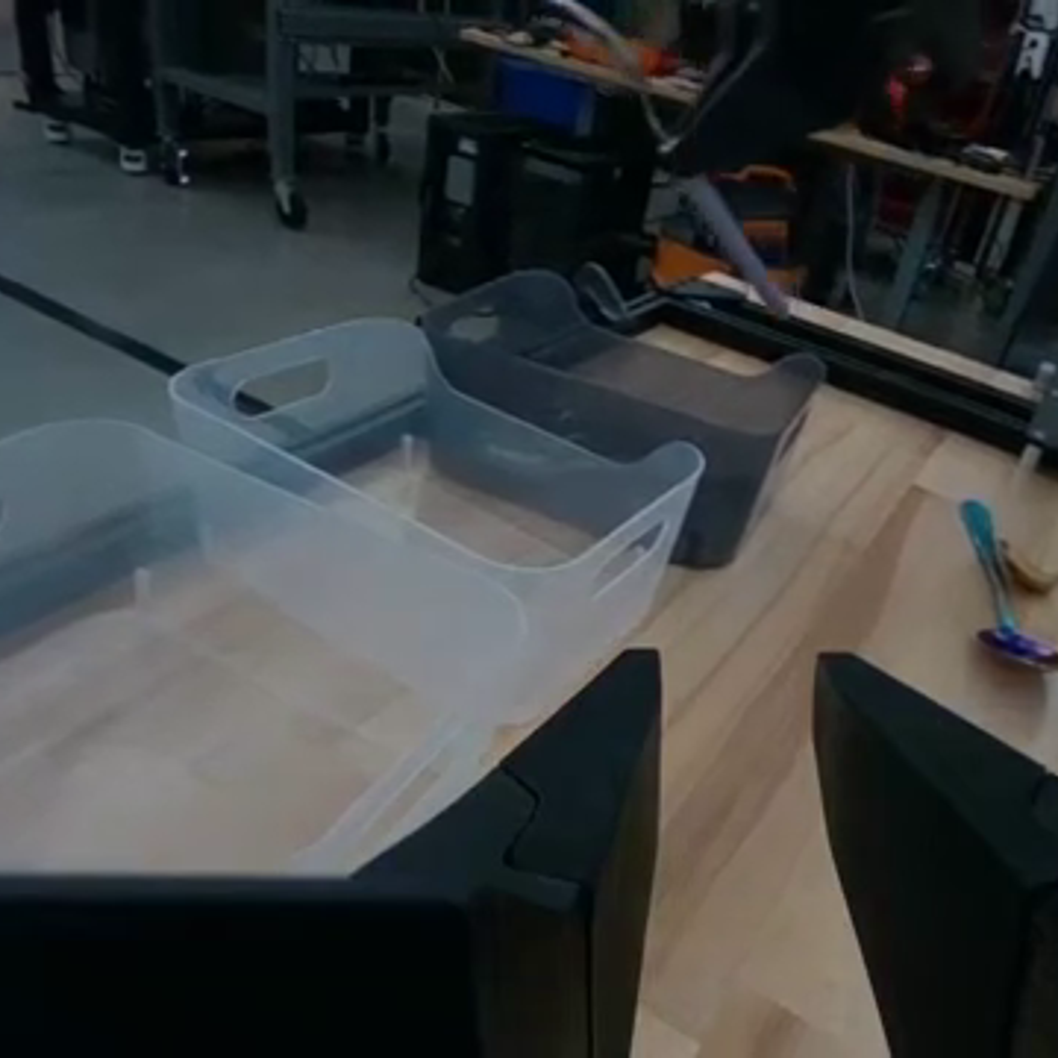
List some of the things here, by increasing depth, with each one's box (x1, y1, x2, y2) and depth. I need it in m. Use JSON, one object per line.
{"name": "clear plastic bin", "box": [170, 320, 702, 720], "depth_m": 0.482}
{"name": "clear plastic bin", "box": [420, 270, 823, 567], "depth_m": 0.573}
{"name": "blue bin", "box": [497, 59, 594, 135], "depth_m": 3.154}

